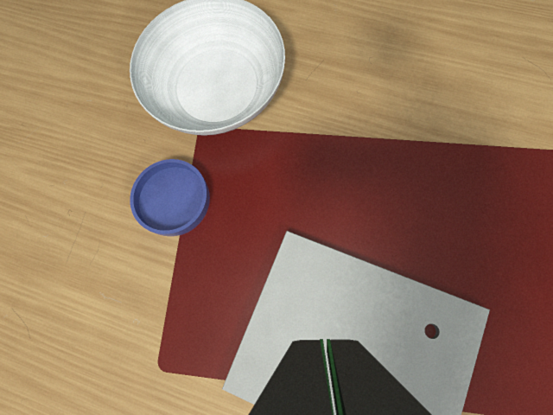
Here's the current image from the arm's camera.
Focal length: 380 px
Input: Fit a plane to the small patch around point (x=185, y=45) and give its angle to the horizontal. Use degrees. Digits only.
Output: 42
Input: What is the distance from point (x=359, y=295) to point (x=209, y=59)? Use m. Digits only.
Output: 0.272
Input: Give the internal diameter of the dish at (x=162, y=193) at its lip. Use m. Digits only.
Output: 0.064
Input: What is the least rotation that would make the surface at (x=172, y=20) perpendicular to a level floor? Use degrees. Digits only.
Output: 22
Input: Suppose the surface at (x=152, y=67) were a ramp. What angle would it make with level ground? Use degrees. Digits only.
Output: 52
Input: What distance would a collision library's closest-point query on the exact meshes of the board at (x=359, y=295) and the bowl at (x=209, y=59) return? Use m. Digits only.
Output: 0.100
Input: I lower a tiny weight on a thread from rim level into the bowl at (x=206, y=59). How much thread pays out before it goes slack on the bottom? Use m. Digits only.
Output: 0.040
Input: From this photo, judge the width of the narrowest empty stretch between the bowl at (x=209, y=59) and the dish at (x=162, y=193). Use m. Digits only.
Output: 0.026
